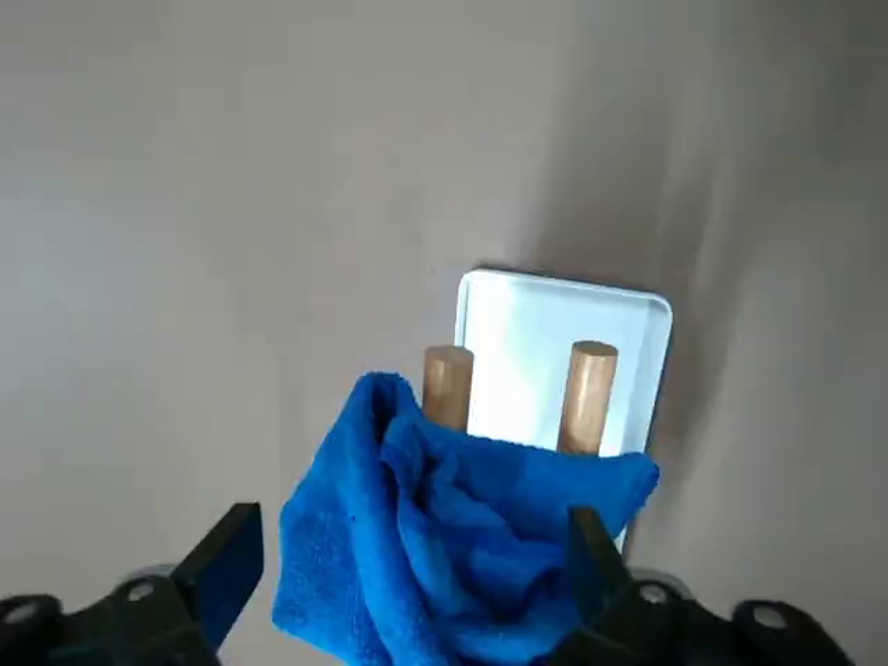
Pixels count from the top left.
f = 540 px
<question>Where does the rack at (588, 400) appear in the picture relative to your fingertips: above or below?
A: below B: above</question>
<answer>B</answer>
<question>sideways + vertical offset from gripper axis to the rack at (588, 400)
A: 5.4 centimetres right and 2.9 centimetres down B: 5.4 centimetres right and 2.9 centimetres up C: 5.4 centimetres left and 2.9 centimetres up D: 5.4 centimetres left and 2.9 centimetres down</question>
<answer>B</answer>
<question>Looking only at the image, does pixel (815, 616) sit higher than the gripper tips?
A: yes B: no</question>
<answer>B</answer>
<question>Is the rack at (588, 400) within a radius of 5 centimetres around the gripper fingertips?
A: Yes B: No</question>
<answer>B</answer>
